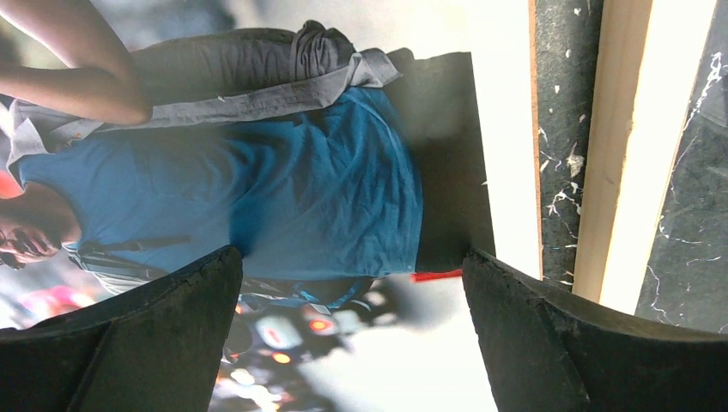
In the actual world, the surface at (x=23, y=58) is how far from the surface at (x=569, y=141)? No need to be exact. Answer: It comes to 7 inches.
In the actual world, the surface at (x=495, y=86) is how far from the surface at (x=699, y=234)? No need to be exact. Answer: It comes to 5 inches.
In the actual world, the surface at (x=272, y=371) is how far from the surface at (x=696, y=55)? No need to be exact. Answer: It comes to 8 inches.
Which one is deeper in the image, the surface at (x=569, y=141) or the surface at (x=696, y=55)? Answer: The surface at (x=569, y=141).
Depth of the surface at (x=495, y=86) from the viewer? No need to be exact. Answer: Approximately 4 inches.
